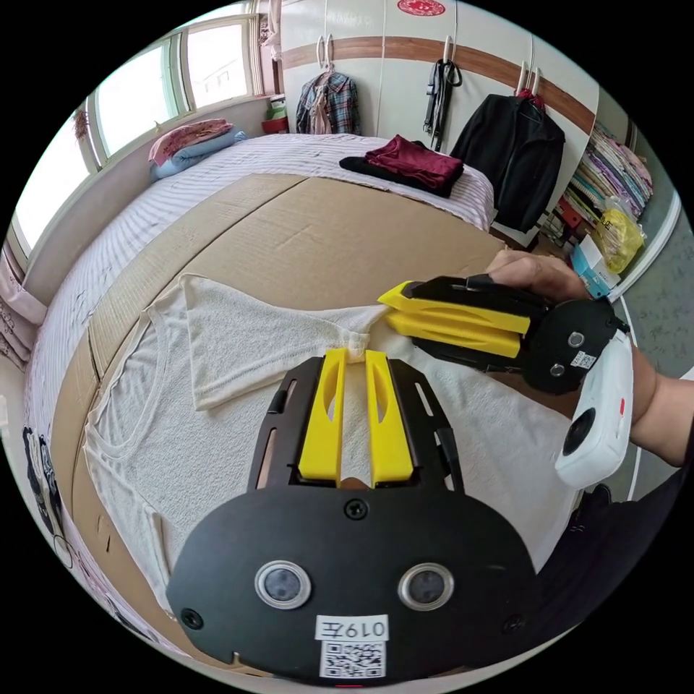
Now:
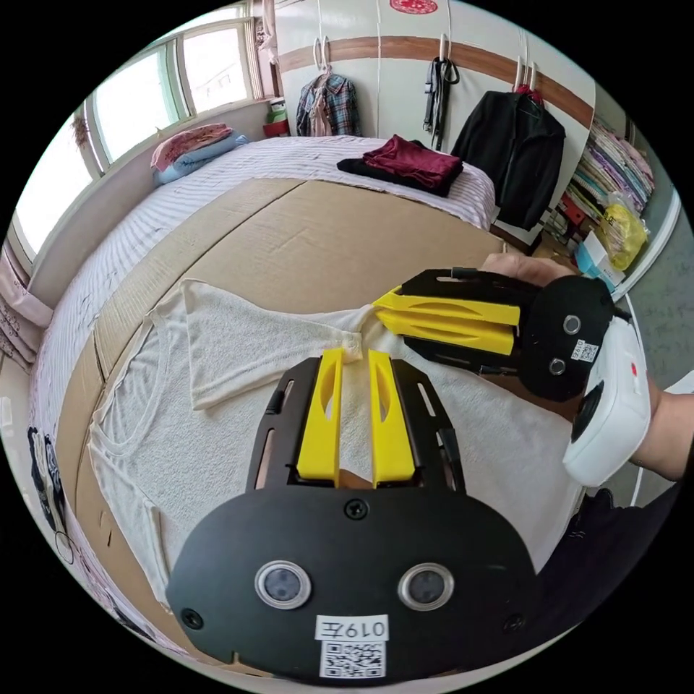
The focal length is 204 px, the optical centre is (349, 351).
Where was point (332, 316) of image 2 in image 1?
[341, 313]
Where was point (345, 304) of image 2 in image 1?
[353, 302]
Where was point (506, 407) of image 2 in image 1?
[513, 404]
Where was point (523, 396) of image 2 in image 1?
[526, 393]
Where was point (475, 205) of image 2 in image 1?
[476, 207]
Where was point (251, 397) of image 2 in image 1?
[258, 396]
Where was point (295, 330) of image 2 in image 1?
[303, 327]
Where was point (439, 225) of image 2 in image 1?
[443, 225]
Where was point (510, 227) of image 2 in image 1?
[507, 229]
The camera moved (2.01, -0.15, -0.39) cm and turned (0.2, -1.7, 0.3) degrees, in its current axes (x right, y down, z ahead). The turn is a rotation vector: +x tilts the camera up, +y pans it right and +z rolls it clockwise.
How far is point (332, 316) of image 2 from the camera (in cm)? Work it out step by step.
In image 1: (341, 313)
Lens distortion: small
Corrected for the turn = (341, 313) rotated by (-0.2, 1.7, -0.3) degrees = (347, 314)
Shift in x = 347 - 332 = 15 px
Pixels from centre = 347 - 349 = -2 px
Depth = (focal length * move right - pixels from centre * move ahead) / shift = (204 * 2.01 - (-2) * (-0.39)) / 15 = (410.04 - 0.78) / 15 = 409.26 / 15 = 27.3 cm
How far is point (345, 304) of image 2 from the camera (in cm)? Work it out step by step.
In image 1: (353, 302)
Lens distortion: small
Corrected for the turn = (353, 302) rotated by (-0.2, 1.7, -0.3) degrees = (359, 303)
Shift in x = 359 - 345 = 14 px
Pixels from centre = 359 - 349 = 10 px
Depth = (focal length * move right - pixels from centre * move ahead) / shift = (204 * 2.01 - 10 * (-0.39)) / 14 = (410.04 - (-3.9)) / 14 = 413.94 / 14 = 29.6 cm
